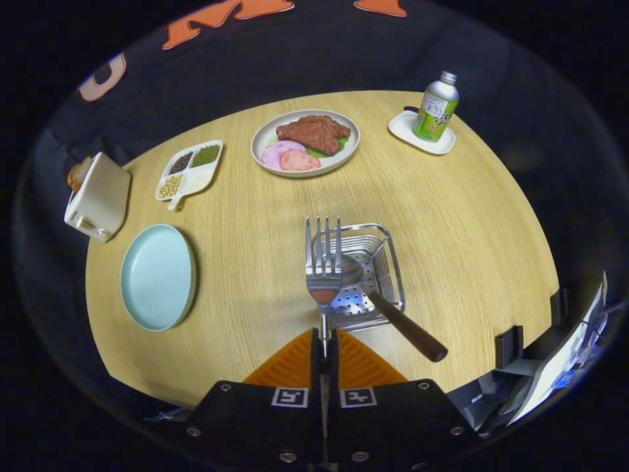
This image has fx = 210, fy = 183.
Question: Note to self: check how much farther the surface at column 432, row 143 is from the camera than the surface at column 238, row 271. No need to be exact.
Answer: 52 mm

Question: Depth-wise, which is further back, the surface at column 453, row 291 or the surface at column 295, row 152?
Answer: the surface at column 295, row 152

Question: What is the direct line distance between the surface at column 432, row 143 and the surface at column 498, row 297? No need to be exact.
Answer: 347 mm

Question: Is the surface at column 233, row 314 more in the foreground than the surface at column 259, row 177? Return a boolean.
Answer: true

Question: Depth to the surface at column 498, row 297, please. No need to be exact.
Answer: 220 mm

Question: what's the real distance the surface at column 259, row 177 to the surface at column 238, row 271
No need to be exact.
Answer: 187 mm

